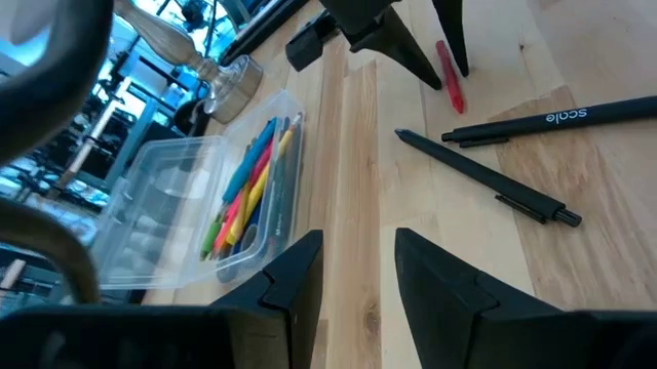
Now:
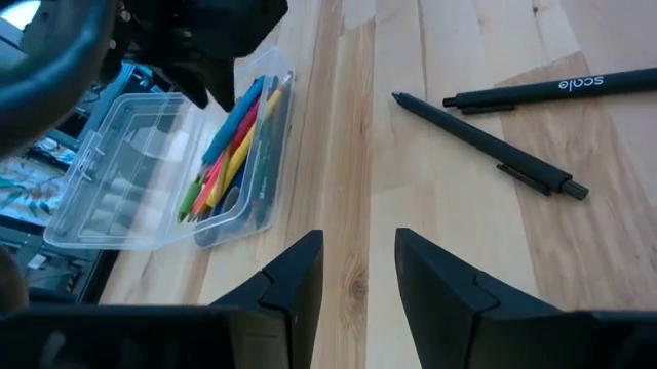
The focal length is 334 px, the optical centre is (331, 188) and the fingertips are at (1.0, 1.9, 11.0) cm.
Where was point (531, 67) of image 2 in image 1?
[521, 101]
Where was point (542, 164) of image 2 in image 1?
[536, 194]
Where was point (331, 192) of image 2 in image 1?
[342, 227]
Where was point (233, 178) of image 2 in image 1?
[250, 216]
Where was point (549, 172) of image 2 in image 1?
[544, 201]
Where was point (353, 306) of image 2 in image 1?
[368, 337]
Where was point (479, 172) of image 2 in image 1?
[479, 204]
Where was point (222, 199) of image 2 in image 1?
[241, 237]
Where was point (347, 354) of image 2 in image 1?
out of view
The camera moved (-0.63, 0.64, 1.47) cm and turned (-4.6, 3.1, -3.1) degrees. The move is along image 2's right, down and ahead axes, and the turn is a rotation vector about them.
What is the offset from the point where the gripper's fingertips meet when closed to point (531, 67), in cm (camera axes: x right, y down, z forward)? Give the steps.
Same point in image 1: (521, 101)
Lens distortion: small
Corrected for the turn = (521, 101) rotated by (4.6, -3.1, 3.1) degrees = (507, 85)
Disparity in x = 507 − 531 = -24 px
Pixels from centre = 507 − 331 = 176 px
Depth = (focal length × move right − pixels from centre × move ahead) / disparity = (334 × (-0.63) − 176 × 1.47) / (-24) = (-210.42 − 258.72) / (-24) = -469.14 / (-24) = 19.5 cm
Right of the camera ≈ 11.9 cm
Down from the camera ≈ -7.2 cm
Offset = (right, down, depth) − fingertips = (11.9, -7.2, 19.5) − (1.0, 1.9, 11.0) = (10.9, -9.1, 8.5) cm
Between the fingers? no
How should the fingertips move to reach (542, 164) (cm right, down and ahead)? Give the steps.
Same point in image 1: (536, 194)
Lens distortion: small
Corrected for the turn = (536, 194) rotated by (4.6, -3.1, 3.1) degrees = (512, 178)
Disparity in x = 512 − 542 = -30 px
Pixels from centre = 512 − 331 = 181 px
Depth = (focal length × move right − pixels from centre × move ahead) / disparity = (334 × (-0.63) − 181 × 1.47) / (-30) = (-210.42 − 266.07) / (-30) = -476.49 / (-30) = 15.9 cm
Right of the camera ≈ 10.2 cm
Down from the camera ≈ -1.1 cm
Offset = (right, down, depth) − fingertips = (10.2, -1.1, 15.9) − (1.0, 1.9, 11.0) = (9.2, -3.0, 4.9) cm
Between the fingers? no
